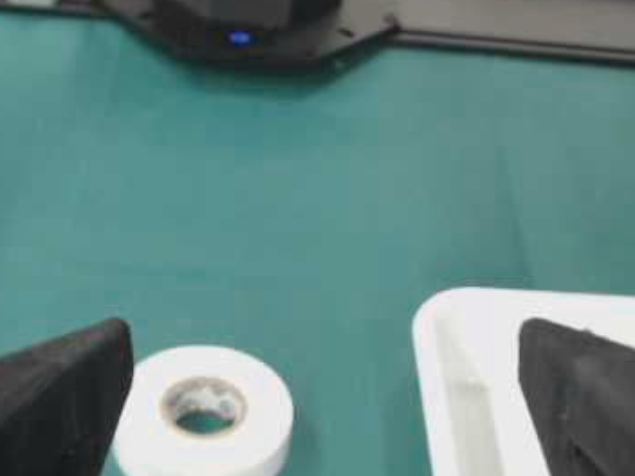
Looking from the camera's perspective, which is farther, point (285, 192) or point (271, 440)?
point (285, 192)

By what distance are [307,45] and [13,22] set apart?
0.185m

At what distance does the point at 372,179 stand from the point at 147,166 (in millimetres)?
124

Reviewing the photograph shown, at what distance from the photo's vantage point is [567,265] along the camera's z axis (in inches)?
23.97

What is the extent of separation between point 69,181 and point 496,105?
27.3 cm

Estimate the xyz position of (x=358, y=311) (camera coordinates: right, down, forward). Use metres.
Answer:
(0.019, 0.035, 0.560)

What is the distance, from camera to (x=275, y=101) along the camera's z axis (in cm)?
70.6

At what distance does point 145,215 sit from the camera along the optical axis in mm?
601

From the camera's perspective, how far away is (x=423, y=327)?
0.499 metres

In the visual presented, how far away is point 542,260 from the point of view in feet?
2.003

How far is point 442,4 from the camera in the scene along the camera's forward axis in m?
0.828

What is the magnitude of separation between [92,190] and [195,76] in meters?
0.135

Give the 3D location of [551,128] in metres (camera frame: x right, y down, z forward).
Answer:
(0.143, -0.067, 0.719)

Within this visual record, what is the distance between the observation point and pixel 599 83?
30.48 inches

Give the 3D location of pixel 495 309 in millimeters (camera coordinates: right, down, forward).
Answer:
(78, 31, 515)

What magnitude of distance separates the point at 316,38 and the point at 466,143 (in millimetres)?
117

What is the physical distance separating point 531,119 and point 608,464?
2.046ft

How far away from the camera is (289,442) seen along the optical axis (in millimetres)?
476

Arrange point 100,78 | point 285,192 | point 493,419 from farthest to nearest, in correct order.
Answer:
point 100,78, point 285,192, point 493,419

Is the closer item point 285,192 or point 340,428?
point 340,428

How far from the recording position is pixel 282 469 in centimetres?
47.5

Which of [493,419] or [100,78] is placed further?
[100,78]

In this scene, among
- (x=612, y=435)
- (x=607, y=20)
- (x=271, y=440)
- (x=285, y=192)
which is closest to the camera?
(x=612, y=435)
